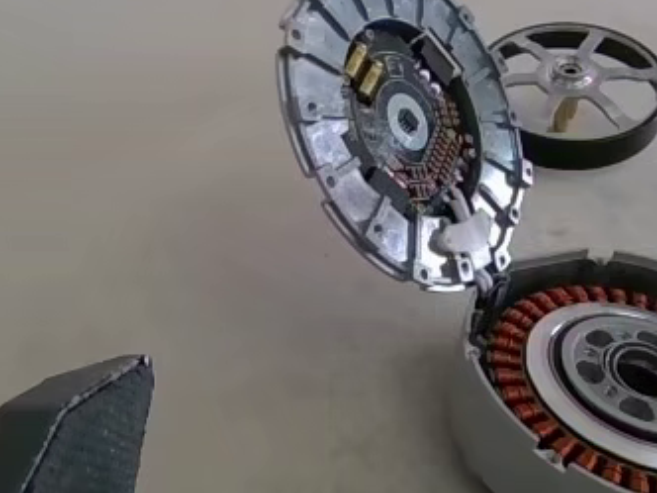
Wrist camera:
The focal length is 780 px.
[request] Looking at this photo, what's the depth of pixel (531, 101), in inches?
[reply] ~13.2 inches.
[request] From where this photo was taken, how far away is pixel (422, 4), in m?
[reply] ~0.203 metres.
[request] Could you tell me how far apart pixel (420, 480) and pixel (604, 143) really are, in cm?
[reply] ~18.2 centimetres.
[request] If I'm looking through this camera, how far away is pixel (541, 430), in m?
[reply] ~0.166 metres.
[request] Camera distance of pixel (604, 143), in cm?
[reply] ~31.1 centimetres.
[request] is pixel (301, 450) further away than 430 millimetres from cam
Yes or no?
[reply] No.
